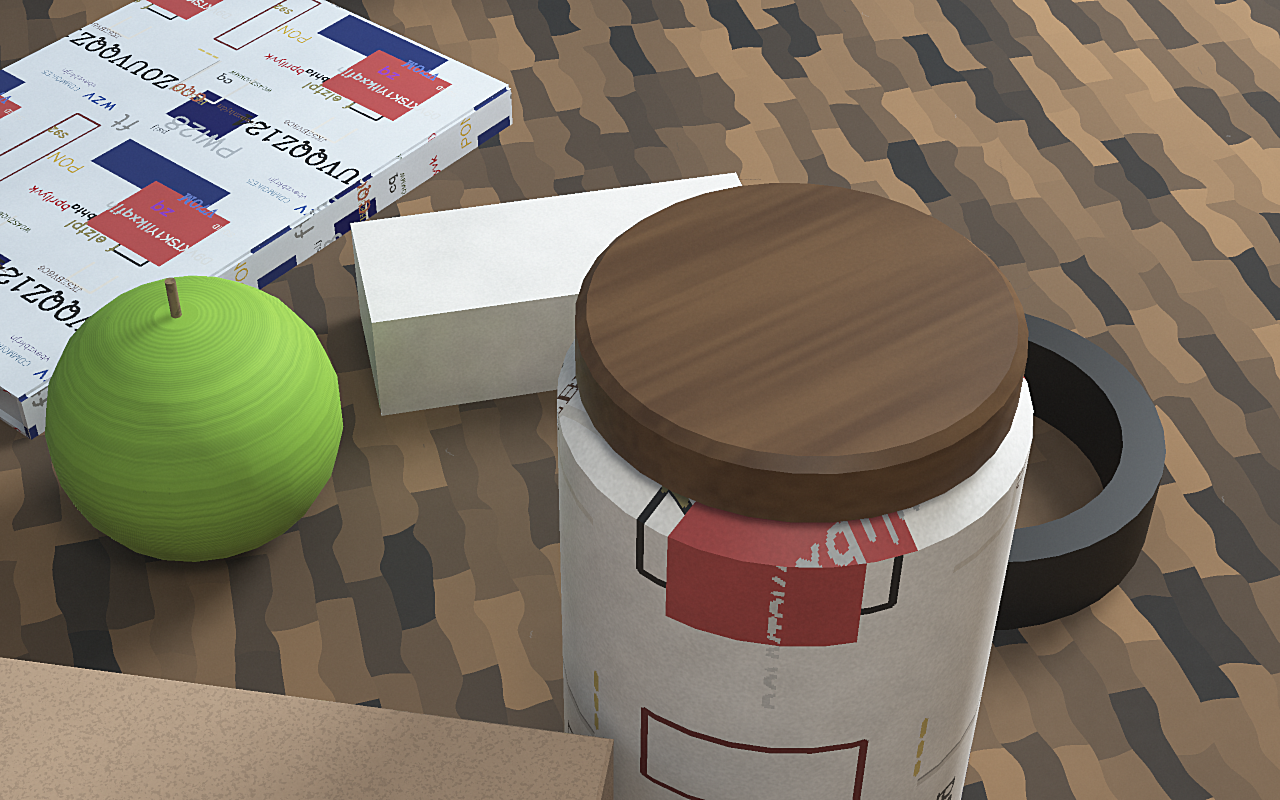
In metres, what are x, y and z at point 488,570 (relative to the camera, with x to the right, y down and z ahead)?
(-0.038, 0.043, 0.487)

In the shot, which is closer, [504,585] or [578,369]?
[578,369]

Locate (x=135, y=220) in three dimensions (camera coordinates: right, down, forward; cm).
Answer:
(-14.7, -5.2, 56.9)

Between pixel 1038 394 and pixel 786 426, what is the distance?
0.227 m

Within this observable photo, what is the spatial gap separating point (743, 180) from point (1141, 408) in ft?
0.541

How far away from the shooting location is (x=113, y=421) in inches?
17.55

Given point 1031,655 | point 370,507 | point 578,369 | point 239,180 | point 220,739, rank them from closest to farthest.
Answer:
point 578,369 → point 220,739 → point 1031,655 → point 370,507 → point 239,180

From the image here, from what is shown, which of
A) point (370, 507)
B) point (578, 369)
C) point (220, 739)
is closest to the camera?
point (578, 369)

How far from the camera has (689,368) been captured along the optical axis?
326 mm

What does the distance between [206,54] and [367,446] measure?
185 mm

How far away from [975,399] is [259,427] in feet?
0.634

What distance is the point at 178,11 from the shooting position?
2.156 ft

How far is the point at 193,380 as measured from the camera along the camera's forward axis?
44.7 centimetres

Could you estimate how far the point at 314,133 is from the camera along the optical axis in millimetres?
604

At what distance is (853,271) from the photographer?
0.346 metres

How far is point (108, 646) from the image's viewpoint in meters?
0.467

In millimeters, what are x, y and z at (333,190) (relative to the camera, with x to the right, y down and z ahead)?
(-91, -62, 582)

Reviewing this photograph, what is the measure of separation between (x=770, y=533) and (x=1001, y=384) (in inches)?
1.81

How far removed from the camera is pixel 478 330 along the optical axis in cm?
51.7

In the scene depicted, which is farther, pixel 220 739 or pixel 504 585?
pixel 504 585

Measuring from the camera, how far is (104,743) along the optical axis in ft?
1.201

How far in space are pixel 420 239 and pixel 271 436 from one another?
10.0 cm
